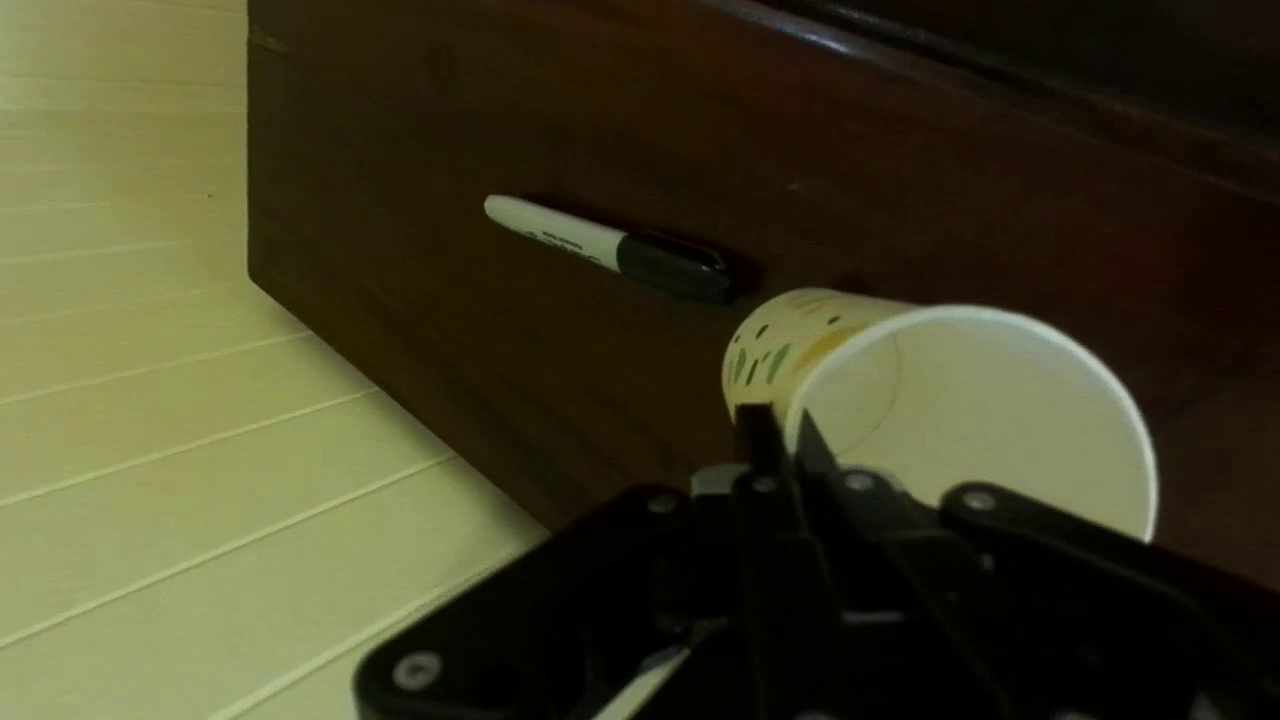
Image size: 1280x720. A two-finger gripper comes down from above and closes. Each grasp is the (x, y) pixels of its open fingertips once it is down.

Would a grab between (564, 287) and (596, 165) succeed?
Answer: Yes

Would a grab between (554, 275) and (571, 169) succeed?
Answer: Yes

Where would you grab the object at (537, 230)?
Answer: [[600, 277], [610, 195]]

